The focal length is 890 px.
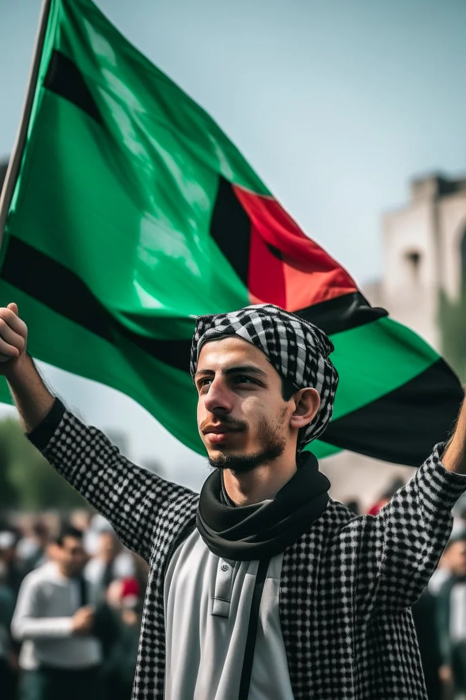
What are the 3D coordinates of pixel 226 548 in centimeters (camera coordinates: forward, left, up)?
(231, 2, -52)

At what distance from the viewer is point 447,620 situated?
7.11m

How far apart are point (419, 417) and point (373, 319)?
48 cm

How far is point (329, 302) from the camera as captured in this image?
12.7 feet

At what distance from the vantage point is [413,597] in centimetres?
231

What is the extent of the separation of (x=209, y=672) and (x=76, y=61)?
268 cm

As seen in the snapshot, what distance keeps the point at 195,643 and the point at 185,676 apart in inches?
3.4

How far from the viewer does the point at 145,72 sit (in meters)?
4.04

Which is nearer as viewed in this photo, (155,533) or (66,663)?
(155,533)

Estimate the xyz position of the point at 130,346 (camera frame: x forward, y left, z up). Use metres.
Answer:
(3.68, 0.43, 0.01)

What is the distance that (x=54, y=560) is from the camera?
7148 mm

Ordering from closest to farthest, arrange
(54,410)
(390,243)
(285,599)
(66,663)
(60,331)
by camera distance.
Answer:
(285,599) < (54,410) < (60,331) < (66,663) < (390,243)

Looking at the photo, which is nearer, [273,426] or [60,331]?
[273,426]

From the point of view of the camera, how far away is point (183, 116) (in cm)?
410

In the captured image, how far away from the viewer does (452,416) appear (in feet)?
11.7

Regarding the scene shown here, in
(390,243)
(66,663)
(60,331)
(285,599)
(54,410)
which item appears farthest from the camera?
(390,243)

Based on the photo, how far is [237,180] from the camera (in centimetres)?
416

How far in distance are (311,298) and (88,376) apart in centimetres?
104

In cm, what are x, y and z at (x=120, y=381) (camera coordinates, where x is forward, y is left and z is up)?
(358, 46, -13)

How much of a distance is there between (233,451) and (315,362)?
0.36m

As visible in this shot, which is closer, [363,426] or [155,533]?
[155,533]

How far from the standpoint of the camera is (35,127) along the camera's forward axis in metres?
3.61

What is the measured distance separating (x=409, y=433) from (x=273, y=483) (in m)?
1.26
